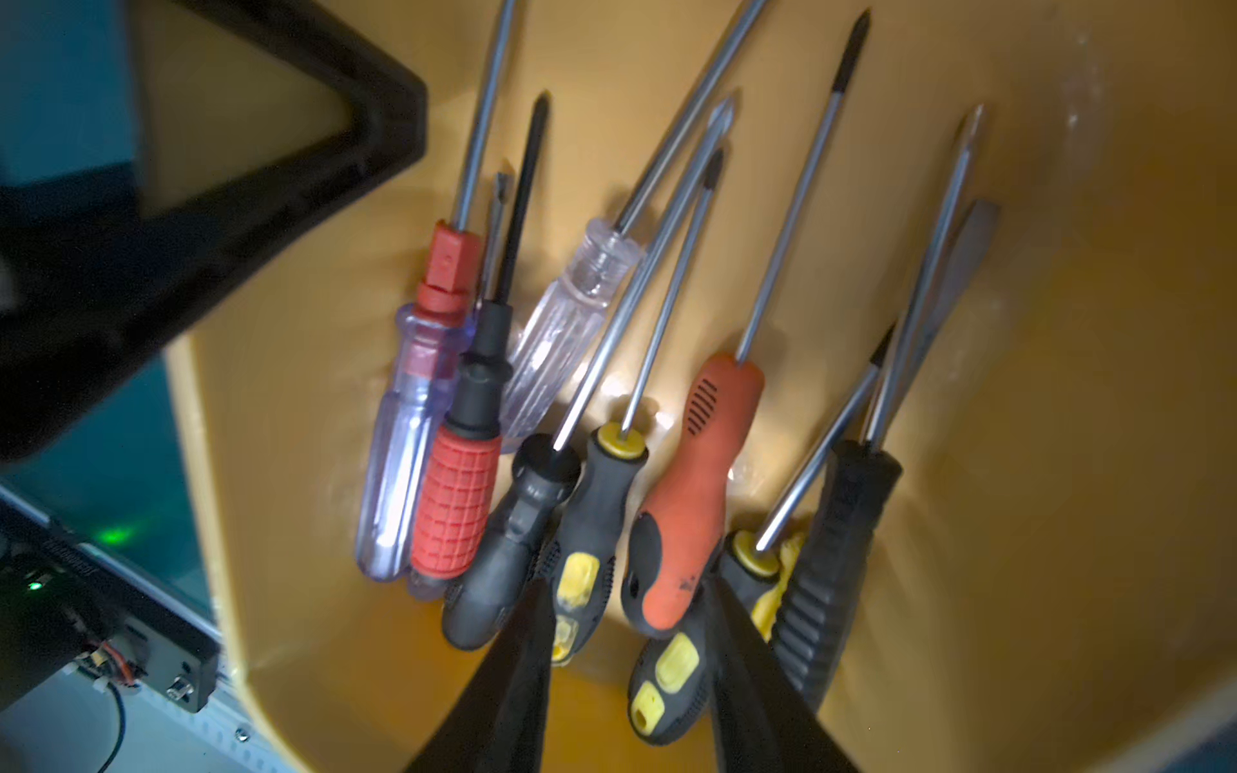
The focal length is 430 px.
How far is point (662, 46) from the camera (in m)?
0.10
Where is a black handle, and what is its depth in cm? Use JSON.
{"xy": [818, 607], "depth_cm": 11.4}
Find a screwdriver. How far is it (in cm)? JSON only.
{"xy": [483, 597], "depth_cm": 13.5}
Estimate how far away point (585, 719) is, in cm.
14.7
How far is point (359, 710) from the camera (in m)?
0.13
